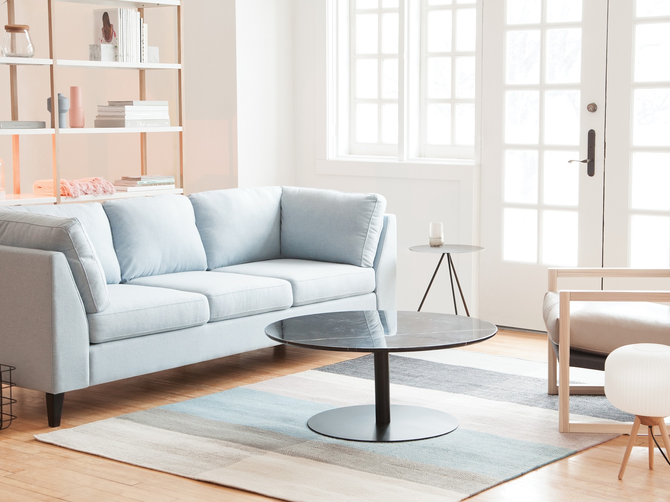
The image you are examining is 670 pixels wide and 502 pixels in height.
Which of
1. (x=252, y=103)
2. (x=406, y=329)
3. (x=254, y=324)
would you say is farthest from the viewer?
(x=252, y=103)

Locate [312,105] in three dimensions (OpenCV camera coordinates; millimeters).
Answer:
(-154, -982, 6413)

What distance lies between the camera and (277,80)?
6.38 meters

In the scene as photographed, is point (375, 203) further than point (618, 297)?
Yes

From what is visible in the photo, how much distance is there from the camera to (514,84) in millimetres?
5553

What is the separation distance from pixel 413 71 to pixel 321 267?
1.69 metres

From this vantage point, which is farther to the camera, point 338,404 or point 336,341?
point 338,404

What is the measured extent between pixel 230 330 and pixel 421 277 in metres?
1.96

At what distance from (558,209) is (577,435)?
2.11 meters

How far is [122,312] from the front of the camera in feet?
12.7

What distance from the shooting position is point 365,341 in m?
3.41

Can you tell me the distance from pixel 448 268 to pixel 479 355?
1009 millimetres

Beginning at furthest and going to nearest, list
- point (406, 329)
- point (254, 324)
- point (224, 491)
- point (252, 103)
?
point (252, 103) → point (254, 324) → point (406, 329) → point (224, 491)

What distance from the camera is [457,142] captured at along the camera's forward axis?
19.6 ft

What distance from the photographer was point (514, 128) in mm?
5584

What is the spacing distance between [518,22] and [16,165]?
2915 millimetres

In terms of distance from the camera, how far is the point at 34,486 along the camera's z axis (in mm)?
3092

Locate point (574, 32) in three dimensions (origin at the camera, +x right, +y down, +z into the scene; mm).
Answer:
(1338, -1221, 5291)

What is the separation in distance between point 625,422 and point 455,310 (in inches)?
79.3

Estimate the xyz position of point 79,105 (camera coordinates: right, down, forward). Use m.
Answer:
(-1.40, -0.80, 5.22)

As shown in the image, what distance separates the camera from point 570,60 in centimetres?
533

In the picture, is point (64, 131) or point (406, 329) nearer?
point (406, 329)

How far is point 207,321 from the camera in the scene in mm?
4275
